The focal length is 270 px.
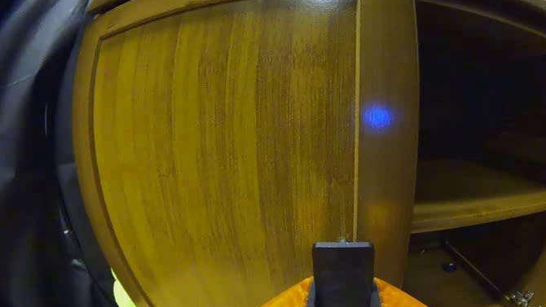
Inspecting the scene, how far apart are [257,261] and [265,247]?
17 mm

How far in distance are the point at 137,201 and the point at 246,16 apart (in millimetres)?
183

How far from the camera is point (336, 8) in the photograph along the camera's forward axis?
0.141 metres

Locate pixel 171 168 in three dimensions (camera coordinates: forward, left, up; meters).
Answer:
(0.189, 0.078, -0.012)

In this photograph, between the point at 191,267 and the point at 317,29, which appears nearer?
the point at 317,29

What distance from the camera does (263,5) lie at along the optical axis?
0.151m

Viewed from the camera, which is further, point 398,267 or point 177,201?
point 177,201

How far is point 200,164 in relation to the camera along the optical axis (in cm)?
18.3

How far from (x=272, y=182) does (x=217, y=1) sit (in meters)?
0.151

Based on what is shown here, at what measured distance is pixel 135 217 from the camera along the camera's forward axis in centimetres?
20.6

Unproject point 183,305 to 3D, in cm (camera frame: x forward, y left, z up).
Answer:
(21.6, 10.4, -17.0)

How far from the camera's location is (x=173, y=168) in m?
0.189

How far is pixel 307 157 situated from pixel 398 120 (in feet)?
0.207

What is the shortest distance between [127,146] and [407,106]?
209 millimetres

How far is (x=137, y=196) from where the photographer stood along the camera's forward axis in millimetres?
202

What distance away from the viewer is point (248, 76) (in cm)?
16.3

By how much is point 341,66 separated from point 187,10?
126 millimetres

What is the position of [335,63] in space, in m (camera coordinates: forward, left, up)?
(0.150, -0.036, 0.064)

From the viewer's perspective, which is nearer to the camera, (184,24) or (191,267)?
(184,24)

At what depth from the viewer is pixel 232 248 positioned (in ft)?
0.634

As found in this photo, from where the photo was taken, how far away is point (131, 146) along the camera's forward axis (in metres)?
0.193
